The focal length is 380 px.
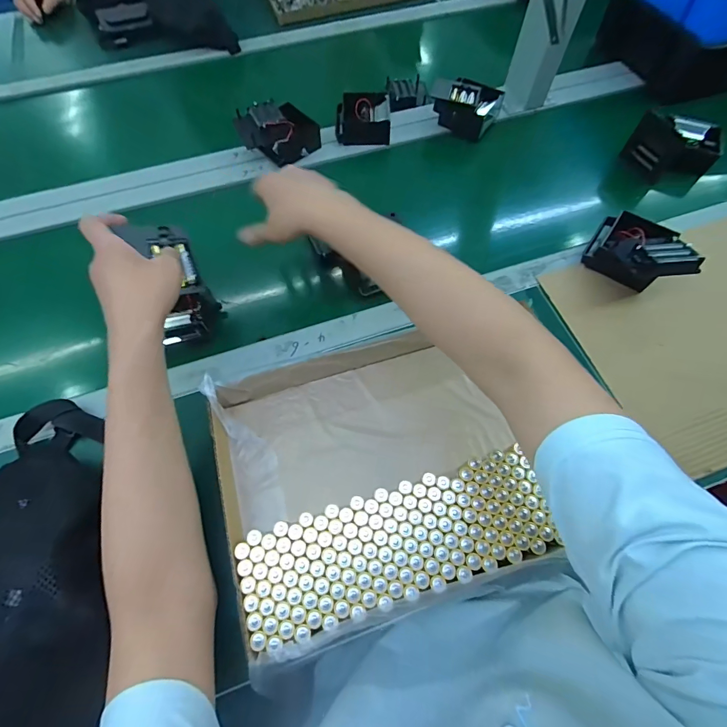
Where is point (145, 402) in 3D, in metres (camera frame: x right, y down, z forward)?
(-0.197, 0.035, 0.340)

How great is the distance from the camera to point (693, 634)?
6.36 inches

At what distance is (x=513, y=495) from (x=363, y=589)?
0.16 m

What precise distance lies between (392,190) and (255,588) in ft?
2.55

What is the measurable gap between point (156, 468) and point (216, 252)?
1.205 feet

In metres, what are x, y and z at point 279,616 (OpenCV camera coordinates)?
(-0.072, 0.216, 0.323)

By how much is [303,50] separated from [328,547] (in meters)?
1.14

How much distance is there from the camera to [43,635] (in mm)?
293

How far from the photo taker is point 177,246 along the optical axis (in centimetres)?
44.5

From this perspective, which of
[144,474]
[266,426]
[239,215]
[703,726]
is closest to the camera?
[703,726]

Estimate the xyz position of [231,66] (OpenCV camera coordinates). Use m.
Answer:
(-0.286, -0.642, 0.817)

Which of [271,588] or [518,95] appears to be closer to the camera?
[271,588]

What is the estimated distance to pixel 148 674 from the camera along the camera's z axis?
284 millimetres

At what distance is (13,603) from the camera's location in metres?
0.30

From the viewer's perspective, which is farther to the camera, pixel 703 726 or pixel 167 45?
pixel 167 45

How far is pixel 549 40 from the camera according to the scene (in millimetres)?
609

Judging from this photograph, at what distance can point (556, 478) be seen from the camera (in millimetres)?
234

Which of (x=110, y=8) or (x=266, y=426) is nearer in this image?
(x=266, y=426)

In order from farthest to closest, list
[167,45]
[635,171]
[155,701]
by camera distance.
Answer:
[167,45] > [635,171] > [155,701]

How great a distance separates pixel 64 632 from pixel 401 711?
0.27 metres

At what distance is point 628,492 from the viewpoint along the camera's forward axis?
20.1 centimetres

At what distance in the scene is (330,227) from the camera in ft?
1.24

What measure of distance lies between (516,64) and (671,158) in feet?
1.02
